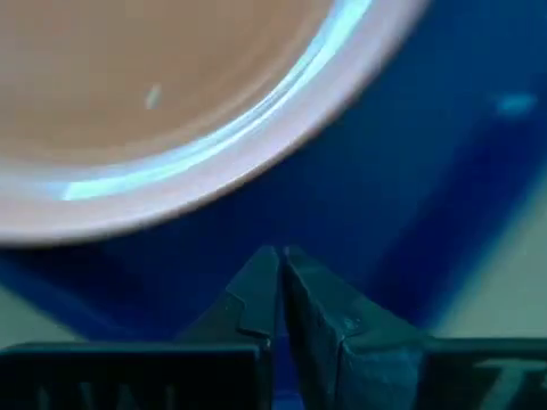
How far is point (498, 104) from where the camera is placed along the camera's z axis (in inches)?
6.56

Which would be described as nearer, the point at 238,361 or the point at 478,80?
the point at 238,361

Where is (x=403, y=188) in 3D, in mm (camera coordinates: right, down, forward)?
(57, -7, 166)

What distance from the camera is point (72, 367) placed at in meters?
0.033

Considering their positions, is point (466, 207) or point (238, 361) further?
point (466, 207)

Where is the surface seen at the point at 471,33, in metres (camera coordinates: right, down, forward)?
(0.084, -0.073, 0.163)

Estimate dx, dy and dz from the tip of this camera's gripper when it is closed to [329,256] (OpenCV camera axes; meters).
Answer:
(0.020, 0.004, 0.055)

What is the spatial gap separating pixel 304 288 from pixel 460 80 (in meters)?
0.133

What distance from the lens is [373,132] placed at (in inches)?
6.43

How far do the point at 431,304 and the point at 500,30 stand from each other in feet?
0.403

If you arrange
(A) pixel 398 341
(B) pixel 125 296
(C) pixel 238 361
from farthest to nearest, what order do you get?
(B) pixel 125 296 → (A) pixel 398 341 → (C) pixel 238 361

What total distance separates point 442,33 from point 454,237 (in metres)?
0.088

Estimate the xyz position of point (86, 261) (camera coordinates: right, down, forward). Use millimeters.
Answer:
(-79, 24, 152)

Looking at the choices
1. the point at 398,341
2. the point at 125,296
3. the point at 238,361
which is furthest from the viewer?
the point at 125,296

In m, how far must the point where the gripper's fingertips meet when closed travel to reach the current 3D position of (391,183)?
0.078

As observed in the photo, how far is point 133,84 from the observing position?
0.487 ft

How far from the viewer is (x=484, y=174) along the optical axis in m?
0.169

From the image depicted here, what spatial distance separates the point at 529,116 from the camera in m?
0.168

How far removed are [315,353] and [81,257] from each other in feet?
0.387

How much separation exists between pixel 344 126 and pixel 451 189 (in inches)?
2.17

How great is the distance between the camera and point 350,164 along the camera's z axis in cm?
16.3

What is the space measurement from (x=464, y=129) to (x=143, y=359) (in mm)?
170

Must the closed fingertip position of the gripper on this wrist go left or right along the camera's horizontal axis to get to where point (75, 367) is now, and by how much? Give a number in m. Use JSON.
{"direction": "left", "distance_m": 0.022}

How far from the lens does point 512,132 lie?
16.8cm

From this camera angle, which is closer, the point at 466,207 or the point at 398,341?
the point at 398,341

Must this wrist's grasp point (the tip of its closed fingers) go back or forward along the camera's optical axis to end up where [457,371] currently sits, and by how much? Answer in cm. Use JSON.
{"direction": "back", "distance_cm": 7.3}

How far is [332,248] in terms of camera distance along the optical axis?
0.541 feet
